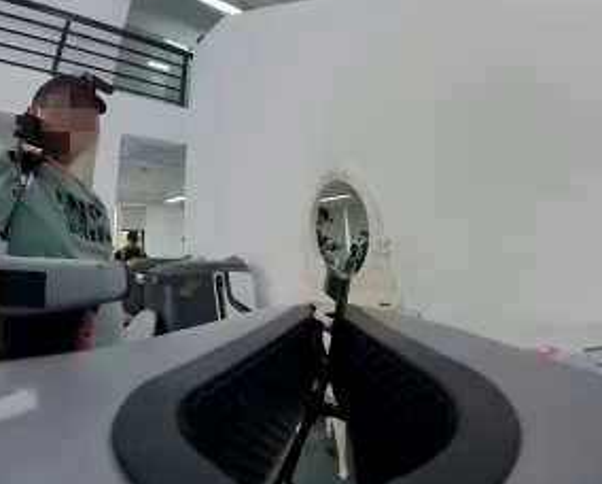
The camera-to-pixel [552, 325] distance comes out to 4 ft.
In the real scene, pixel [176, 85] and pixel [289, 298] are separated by 10 ft, point to point.
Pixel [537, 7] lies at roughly 3 ft from the camera.
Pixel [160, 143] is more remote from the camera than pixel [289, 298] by 4 ft.
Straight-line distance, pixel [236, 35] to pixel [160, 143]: 5 ft.
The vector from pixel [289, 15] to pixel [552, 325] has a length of 9 ft.
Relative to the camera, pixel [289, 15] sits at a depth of 7 ft.
